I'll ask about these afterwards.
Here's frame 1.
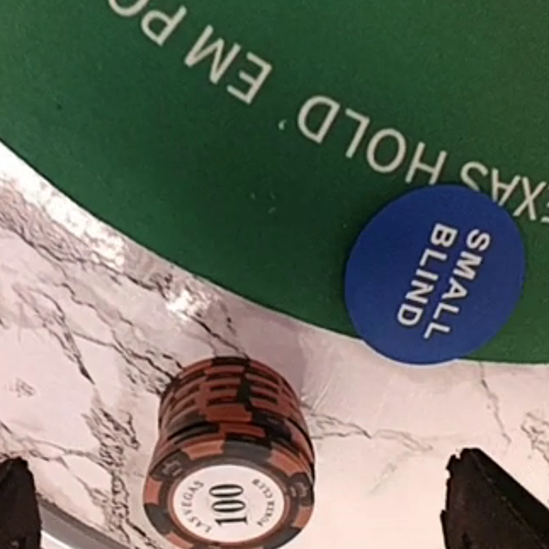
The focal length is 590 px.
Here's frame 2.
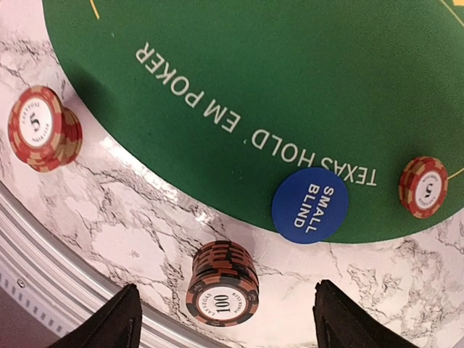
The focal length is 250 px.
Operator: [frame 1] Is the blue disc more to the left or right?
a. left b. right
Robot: b. right
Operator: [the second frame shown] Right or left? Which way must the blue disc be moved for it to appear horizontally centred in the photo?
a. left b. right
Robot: a. left
